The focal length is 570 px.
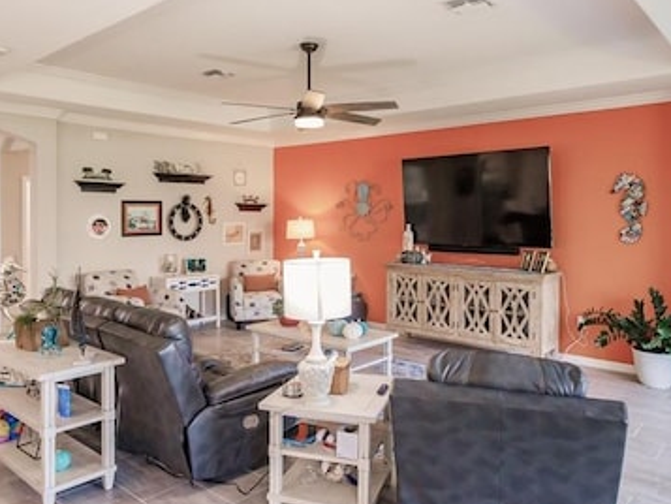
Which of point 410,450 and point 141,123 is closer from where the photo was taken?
point 410,450

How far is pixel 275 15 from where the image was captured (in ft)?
12.8

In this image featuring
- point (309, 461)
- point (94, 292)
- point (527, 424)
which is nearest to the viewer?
point (527, 424)

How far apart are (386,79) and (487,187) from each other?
5.05ft

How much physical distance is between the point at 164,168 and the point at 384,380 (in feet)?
16.7

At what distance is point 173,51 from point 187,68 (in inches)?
21.0

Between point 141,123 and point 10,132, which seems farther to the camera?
point 141,123

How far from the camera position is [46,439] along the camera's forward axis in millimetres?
2859

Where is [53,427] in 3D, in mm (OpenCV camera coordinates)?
(-1401, 872, 2880)

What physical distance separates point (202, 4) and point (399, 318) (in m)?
3.94

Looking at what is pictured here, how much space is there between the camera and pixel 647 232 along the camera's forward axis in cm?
520

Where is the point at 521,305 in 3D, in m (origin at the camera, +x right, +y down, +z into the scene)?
(1.79, 0.51, 5.48)

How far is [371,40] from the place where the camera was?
173 inches

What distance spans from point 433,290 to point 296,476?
3499 millimetres

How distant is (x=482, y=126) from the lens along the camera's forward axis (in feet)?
20.3

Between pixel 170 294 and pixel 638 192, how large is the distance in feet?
17.2

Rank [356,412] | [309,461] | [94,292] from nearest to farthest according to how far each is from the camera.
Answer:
[356,412] < [309,461] < [94,292]

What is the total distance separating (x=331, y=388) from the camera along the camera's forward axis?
2.83 meters

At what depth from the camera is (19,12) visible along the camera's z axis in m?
3.15

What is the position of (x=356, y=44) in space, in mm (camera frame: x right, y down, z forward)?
(166, -1650, 4503)

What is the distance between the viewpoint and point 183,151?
295 inches

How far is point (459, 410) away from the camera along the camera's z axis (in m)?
2.18

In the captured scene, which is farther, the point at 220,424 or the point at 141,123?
the point at 141,123
